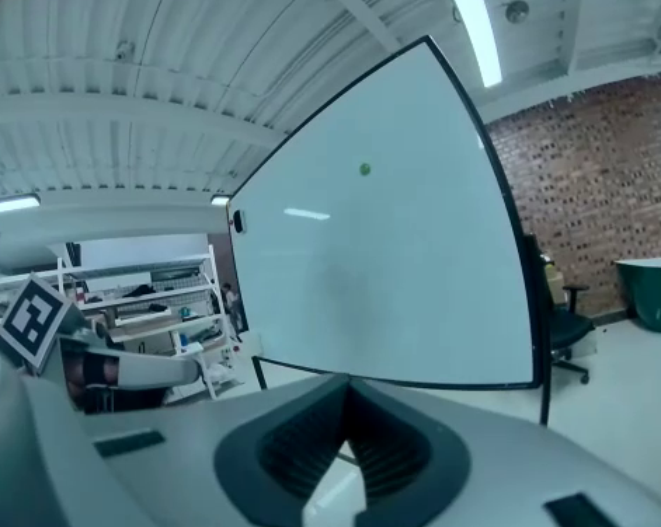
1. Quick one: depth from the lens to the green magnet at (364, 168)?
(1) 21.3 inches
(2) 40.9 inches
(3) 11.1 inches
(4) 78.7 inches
1
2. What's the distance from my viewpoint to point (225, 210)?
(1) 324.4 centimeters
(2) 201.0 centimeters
1
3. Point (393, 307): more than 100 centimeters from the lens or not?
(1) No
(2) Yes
1
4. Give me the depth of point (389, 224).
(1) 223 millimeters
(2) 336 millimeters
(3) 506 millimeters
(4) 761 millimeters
3
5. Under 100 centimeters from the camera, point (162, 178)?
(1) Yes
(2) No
2
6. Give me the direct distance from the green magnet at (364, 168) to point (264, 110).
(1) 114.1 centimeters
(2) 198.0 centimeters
2
